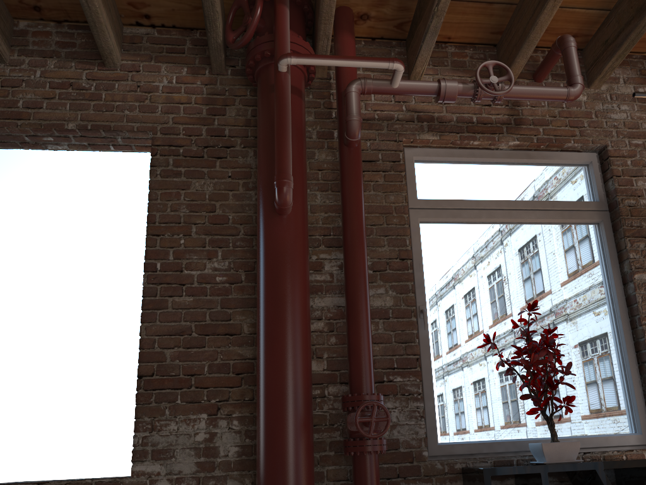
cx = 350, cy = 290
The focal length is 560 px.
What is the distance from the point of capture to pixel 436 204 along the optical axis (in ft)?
10.7

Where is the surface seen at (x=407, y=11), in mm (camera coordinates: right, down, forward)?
(325, -1620, 3235)

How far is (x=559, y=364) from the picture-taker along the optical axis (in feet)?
10.2

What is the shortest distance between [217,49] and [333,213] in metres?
1.10

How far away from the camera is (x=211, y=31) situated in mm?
2933

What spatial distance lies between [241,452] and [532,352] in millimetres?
1526

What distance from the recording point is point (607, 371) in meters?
3.12

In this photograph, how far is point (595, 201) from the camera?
134 inches

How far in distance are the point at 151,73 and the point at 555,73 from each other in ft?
8.11

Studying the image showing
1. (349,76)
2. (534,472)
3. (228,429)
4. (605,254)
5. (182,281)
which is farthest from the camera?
(605,254)

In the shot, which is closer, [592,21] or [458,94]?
[458,94]

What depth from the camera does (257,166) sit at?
9.47ft

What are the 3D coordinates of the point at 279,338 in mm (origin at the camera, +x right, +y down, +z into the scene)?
(-321, 215, 2526)

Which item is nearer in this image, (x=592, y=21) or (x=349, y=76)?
(x=349, y=76)

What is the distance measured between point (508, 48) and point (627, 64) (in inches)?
35.8

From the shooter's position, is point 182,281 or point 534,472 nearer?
point 534,472

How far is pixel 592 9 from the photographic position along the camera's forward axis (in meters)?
3.30

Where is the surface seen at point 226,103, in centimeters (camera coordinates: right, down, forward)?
(-71, -107, 318)

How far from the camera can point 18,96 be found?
9.92 feet

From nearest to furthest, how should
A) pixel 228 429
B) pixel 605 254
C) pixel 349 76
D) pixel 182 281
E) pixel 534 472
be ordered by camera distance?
pixel 534 472, pixel 228 429, pixel 182 281, pixel 349 76, pixel 605 254

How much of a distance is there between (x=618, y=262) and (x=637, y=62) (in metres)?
1.40

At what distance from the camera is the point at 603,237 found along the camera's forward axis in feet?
11.0

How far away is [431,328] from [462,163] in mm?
1051
